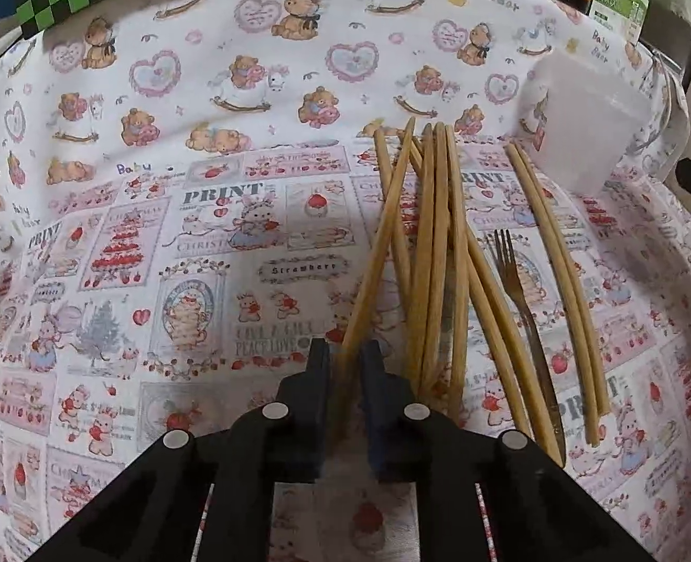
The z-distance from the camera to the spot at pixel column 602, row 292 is 6.1 in.
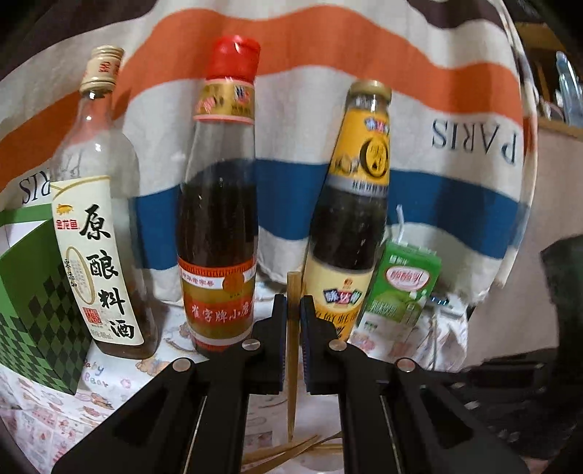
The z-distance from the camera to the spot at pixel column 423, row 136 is 7.6 in.
